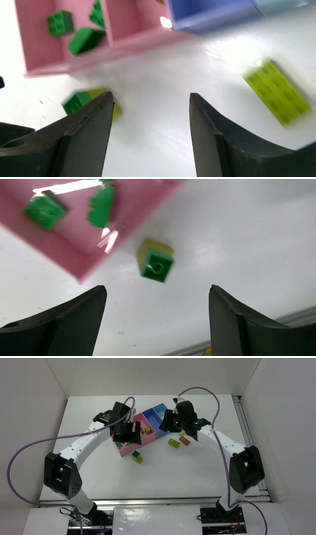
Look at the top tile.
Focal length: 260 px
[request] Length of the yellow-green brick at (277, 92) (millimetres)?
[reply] 62 mm or so.
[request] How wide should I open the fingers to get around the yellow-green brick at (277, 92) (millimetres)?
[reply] Close to 32 mm.
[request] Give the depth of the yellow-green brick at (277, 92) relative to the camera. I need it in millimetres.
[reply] Maybe 247 mm.
